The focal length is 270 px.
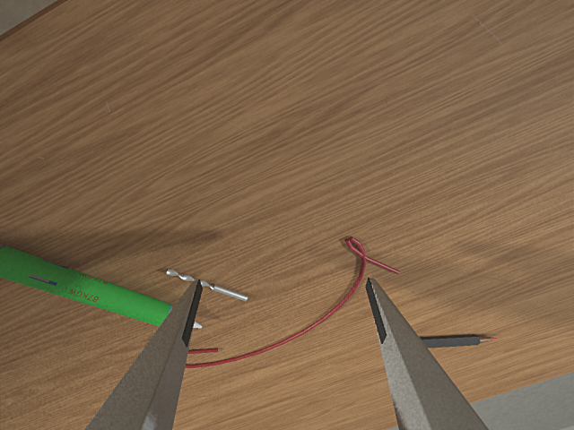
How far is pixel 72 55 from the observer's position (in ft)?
0.359

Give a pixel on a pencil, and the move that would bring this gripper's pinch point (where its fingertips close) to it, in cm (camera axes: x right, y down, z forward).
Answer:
(455,340), offset (15.9, 8.4, 12.2)

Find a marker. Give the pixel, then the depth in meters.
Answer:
(81,287), 0.159 meters

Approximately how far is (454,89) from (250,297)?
0.579ft

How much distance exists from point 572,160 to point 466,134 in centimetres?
8.0

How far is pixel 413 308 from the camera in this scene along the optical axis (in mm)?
232

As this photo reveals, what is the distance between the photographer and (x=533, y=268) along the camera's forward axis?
0.727 feet

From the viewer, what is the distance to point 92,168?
135 mm

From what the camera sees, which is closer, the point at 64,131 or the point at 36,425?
the point at 64,131

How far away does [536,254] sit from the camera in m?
0.213

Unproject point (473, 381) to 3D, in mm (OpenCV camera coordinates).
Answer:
(224, 199, 328)

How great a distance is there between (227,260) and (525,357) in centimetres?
36.1

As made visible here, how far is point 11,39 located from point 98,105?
0.109ft

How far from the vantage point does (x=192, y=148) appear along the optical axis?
0.135 metres

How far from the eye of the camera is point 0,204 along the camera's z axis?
0.456 feet

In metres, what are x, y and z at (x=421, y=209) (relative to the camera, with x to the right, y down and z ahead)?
(0.086, -0.004, 0.174)

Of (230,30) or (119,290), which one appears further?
(119,290)

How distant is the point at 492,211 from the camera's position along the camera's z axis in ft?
0.600

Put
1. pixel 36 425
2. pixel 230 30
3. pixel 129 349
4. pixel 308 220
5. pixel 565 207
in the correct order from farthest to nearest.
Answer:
pixel 36 425 → pixel 129 349 → pixel 565 207 → pixel 308 220 → pixel 230 30
